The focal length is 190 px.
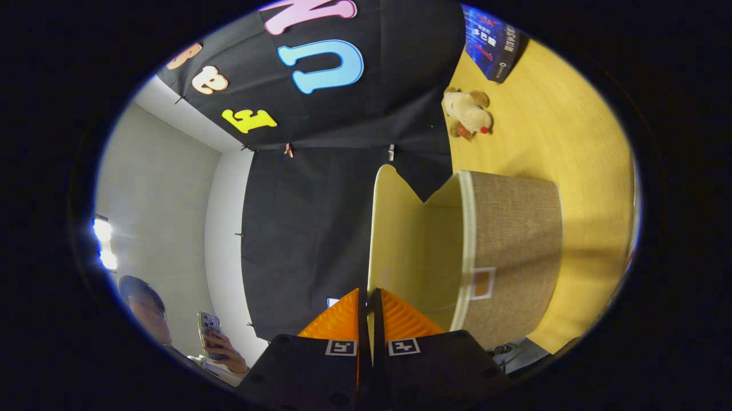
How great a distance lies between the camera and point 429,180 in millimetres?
1001

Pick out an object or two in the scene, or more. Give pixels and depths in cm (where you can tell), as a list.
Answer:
- small framed label (483, 282)
- dark book (492, 43)
- plush toy (469, 112): 35.2 cm
- storage box (514, 257)
- person (148, 310)
- phone (207, 324)

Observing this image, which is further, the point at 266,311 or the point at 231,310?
the point at 231,310

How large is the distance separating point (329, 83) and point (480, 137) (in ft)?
2.224

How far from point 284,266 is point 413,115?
137.4 centimetres

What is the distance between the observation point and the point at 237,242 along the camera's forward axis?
151.5cm

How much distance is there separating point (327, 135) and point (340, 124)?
0.173 meters

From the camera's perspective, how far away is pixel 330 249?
1.129 metres

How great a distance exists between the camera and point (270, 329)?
1.176m

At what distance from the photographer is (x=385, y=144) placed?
1.088 meters

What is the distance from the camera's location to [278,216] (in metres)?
1.256

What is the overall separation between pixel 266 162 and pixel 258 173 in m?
0.124

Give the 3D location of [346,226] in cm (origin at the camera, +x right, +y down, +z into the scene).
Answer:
(-14.8, 9.5, 111.8)

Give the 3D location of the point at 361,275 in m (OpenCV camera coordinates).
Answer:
(-0.062, 0.432, 1.064)

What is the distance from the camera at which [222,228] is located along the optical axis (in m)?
1.592

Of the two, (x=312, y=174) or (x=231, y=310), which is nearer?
(x=312, y=174)

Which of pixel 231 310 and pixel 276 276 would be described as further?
pixel 231 310

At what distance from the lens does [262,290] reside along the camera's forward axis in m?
1.206
